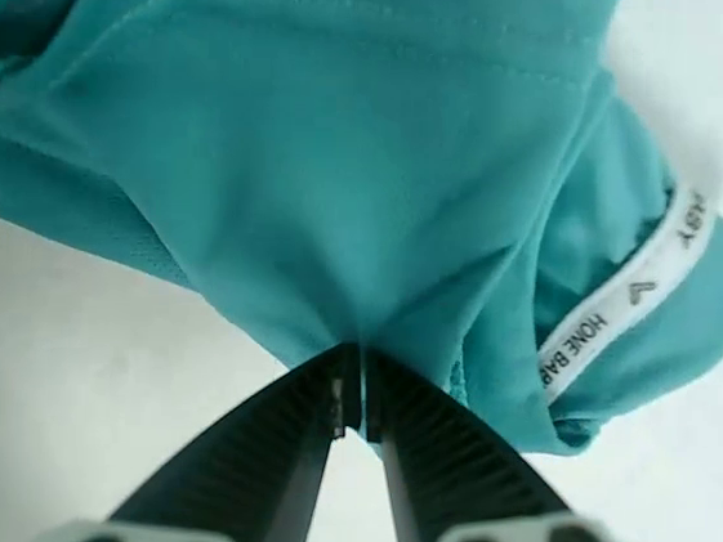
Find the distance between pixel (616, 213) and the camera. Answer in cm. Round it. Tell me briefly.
12 centimetres, roughly.

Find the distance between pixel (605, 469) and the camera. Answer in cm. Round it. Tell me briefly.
17 centimetres, roughly.

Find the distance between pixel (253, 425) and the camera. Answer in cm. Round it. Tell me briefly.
10 centimetres, roughly.

